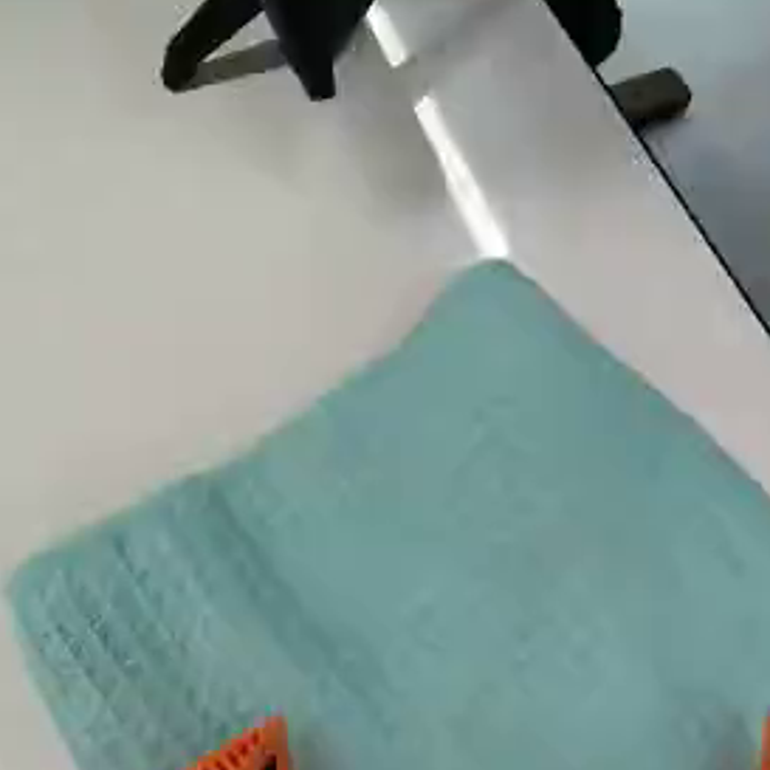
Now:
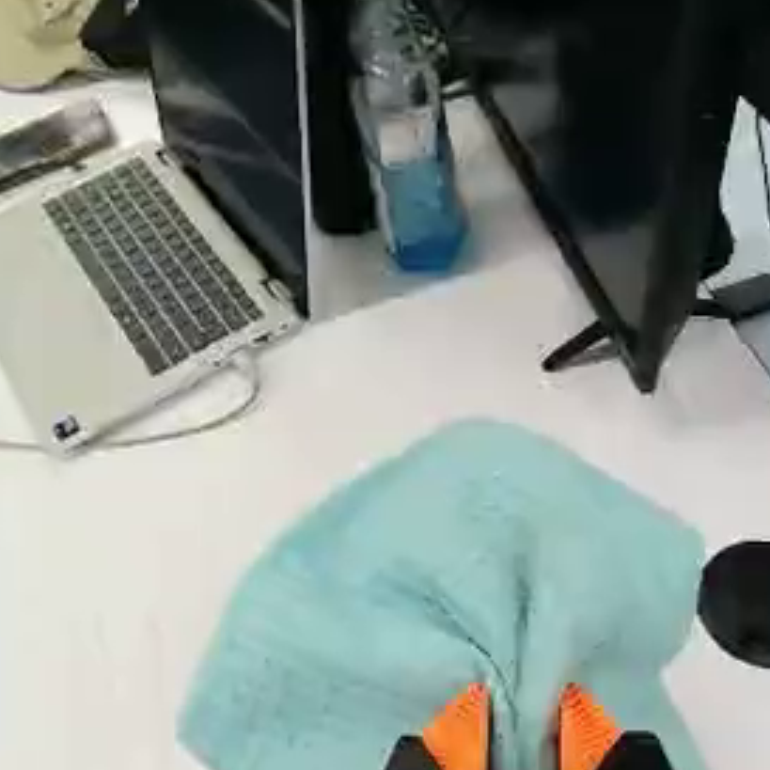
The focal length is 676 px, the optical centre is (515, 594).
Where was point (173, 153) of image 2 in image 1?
out of view
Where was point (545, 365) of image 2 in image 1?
[168, 77]
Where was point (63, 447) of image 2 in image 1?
out of view
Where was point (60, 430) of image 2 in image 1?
out of view
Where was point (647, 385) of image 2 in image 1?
[318, 82]
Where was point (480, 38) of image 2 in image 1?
out of view
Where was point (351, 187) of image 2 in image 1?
out of view
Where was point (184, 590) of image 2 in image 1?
out of view
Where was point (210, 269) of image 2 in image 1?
out of view
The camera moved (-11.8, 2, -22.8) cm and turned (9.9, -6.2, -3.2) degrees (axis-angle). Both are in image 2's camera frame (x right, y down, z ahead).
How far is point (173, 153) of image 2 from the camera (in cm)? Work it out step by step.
Match in image 1: out of view, so can't triangulate
Depth ≈ 65.3 cm
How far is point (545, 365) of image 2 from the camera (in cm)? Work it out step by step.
Match in image 1: (168, 77)
Lens distortion: small
Without the rotation = (168, 77) rotated by (-9.9, 6.2, 3.2) degrees = (308, 245)
Shift in x = 308 - 545 = -237 px
Pixels from centre = 308 - 515 = -207 px
Depth = (focal length * move right - pixels from centre * move ahead) / shift = (676 * (-11.8) - (-207) * (-22.8)) / (-237) = (-7976.8 - 4719.6) / (-237) = -12696.4 / (-237) = 53.6 cm
